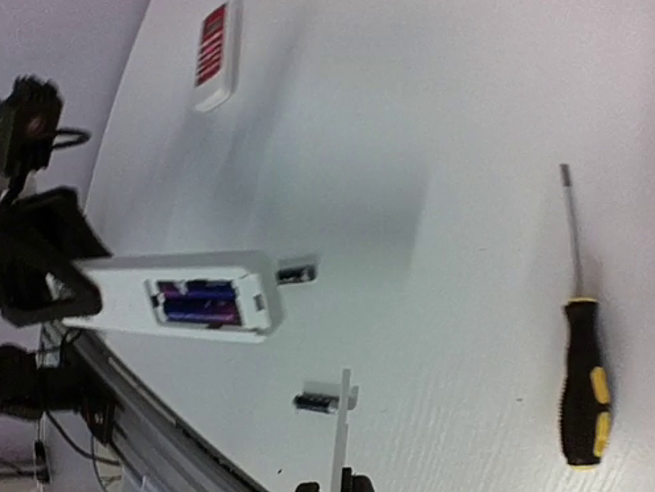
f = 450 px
### What's the 3D distance the spot at pixel (580, 410) to the spot at pixel (374, 195)?
18.9 cm

### What depth would a depth sensor at the camera report for the spot at pixel (590, 429)?
I'd estimate 17.4 cm.

### How far back from the lens is the spot at pixel (336, 105)?
The depth is 34.3 cm.

### Which object lies further away from the lens, the spot at pixel (374, 195) or the spot at pixel (580, 410)?
The spot at pixel (374, 195), I'd say.

### Depth reading at the spot at pixel (104, 1)?
I'd estimate 62.9 cm.

### Is the separation between the spot at pixel (57, 258) and the camera under 35 cm?
yes

### What depth would a depth sensor at the camera report for the spot at pixel (565, 271)?
Roughly 21.8 cm from the viewpoint.

